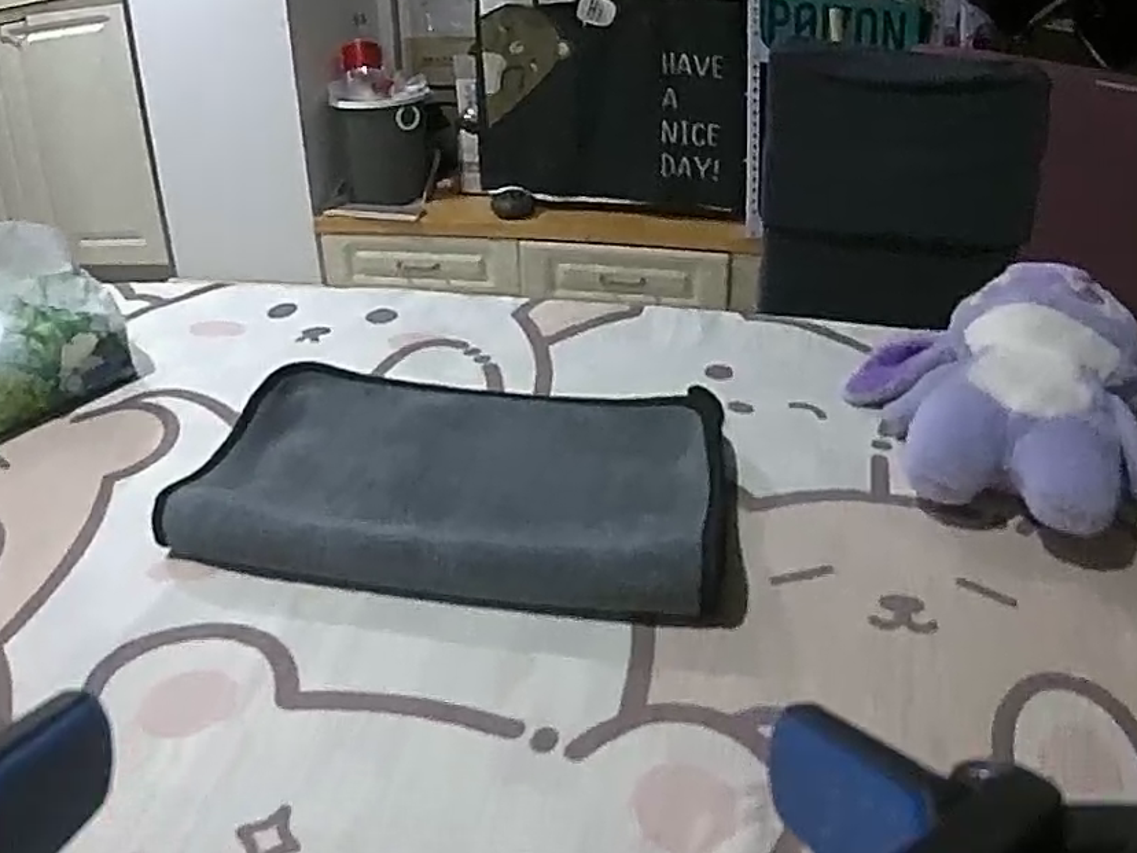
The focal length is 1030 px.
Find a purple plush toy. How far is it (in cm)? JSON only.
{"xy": [1042, 374], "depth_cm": 51.1}
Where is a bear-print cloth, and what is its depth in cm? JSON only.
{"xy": [356, 789], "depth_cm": 41.0}
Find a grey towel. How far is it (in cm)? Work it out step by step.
Position in the image: (386, 485)
Opposite edges: (194, 474), (731, 507)
Span in pixels = sqrt((731 - 194)^2 + (507 - 474)^2) = 538 px
Physical span ≈ 30.1 cm
Distance from the camera = focal length * physical span / span in pixels = 1030 * 30.1 / 538 = 57.6 cm
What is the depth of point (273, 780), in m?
0.417
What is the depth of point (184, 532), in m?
0.534
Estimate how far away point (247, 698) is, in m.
0.458
